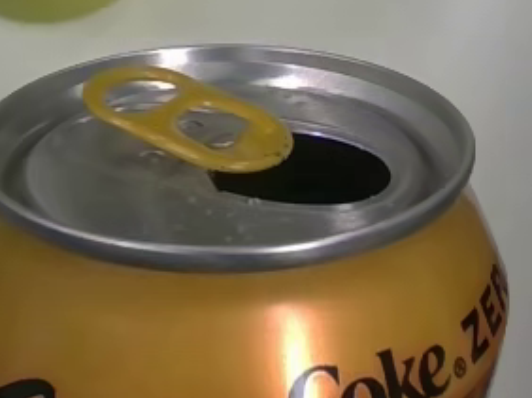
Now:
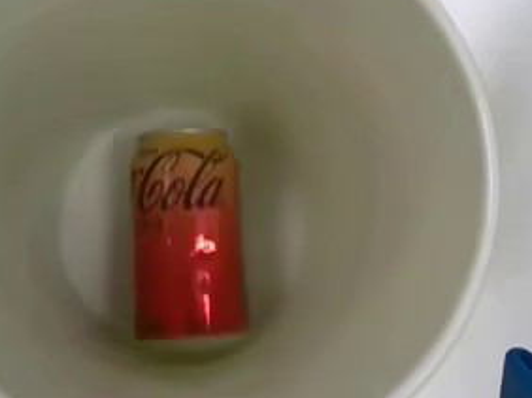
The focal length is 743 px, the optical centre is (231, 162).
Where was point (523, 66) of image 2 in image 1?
out of view
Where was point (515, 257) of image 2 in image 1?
out of view
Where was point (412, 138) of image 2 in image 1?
out of view
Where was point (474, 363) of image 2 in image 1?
out of view
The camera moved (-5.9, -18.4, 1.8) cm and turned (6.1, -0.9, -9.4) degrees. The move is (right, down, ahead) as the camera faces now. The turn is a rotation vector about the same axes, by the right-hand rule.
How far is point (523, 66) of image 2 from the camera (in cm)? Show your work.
Same point in image 1: out of view, so can't triangulate
Estimated depth ≈ 54.1 cm
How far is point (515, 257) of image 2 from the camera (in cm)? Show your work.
Same point in image 1: out of view, so can't triangulate
Estimated depth ≈ 50.9 cm
